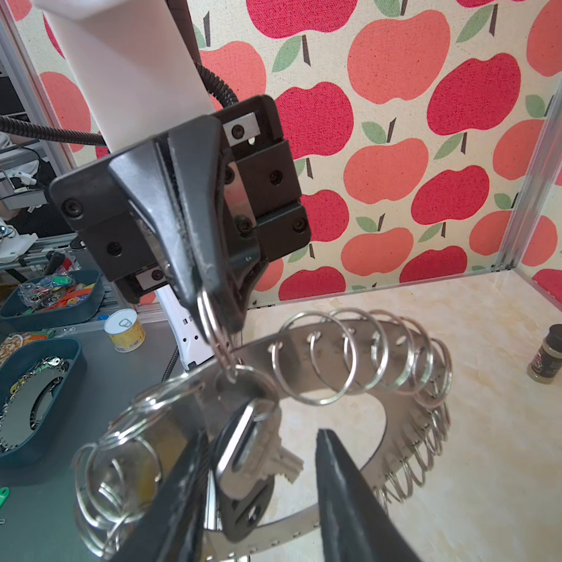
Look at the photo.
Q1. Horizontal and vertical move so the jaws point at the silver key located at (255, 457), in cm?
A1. Left: 0.1 centimetres, down: 0.3 centimetres

